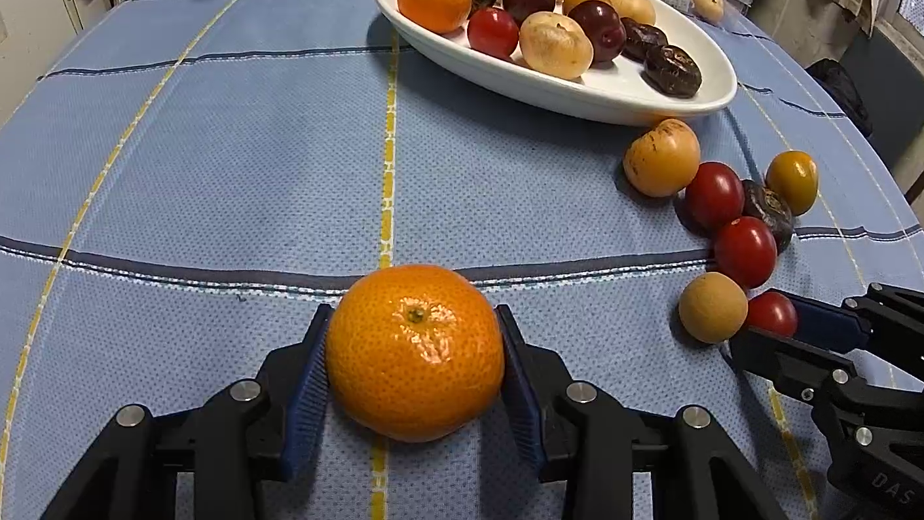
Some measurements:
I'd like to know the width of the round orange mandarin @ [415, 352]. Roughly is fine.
Roughly 4cm.

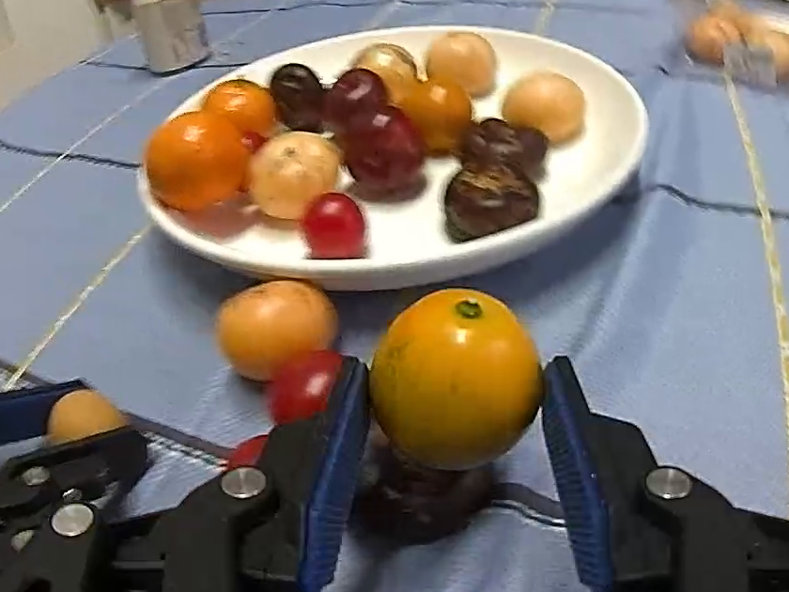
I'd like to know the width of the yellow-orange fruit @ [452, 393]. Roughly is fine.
Roughly 4cm.

